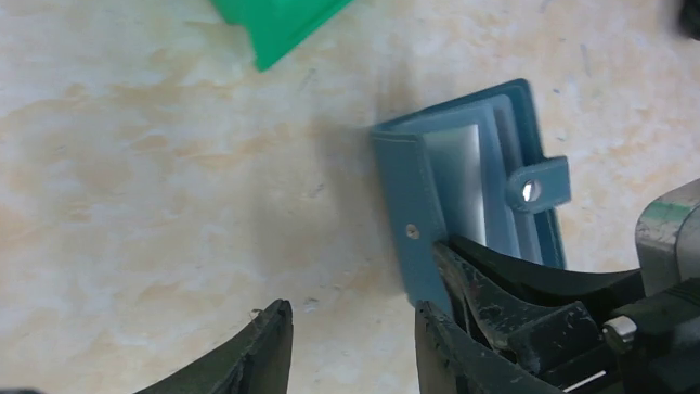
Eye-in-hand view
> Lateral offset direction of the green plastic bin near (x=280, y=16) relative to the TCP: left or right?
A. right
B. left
B
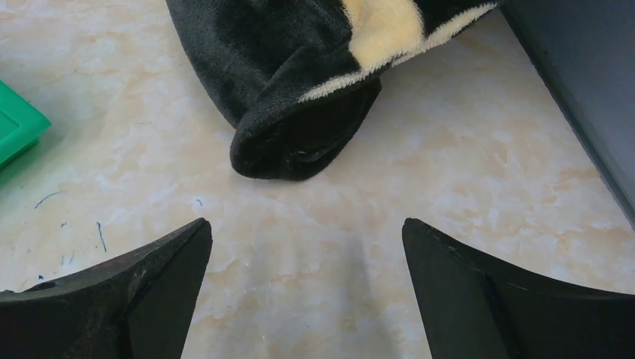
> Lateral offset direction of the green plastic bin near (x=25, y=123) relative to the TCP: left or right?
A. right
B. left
B
